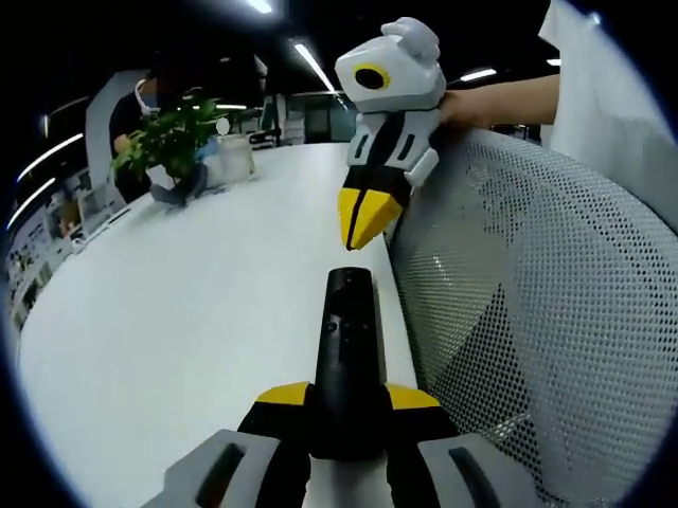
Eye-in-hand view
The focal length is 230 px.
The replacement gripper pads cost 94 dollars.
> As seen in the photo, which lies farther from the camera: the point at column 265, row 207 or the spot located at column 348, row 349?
the point at column 265, row 207
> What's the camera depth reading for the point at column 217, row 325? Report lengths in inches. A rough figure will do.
around 6 inches
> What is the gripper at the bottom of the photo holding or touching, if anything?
The gripper has a black, elongated object between its jaws.
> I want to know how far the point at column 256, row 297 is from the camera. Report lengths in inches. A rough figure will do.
around 7 inches
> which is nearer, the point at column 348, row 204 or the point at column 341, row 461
the point at column 341, row 461
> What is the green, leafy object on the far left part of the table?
It is a potted plant.
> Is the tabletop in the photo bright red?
No, the tabletop is white.
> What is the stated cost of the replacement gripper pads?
94 dollars
